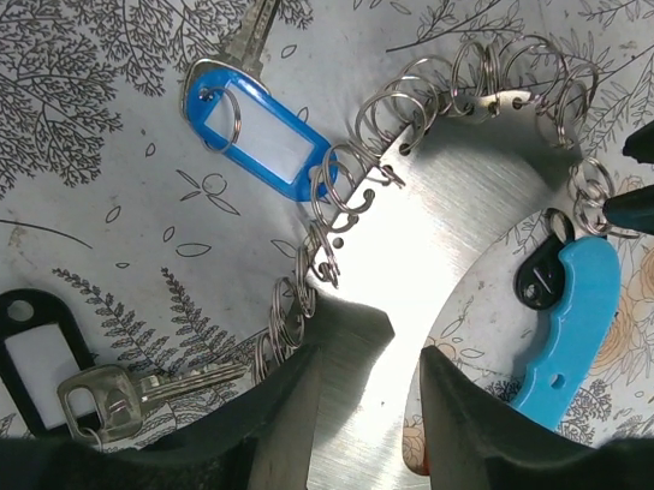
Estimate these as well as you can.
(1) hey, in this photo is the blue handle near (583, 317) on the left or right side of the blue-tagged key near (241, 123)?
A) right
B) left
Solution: A
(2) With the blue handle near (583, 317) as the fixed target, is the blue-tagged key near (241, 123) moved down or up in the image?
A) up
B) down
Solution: B
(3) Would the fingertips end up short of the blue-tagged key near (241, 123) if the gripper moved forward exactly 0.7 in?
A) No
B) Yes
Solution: B
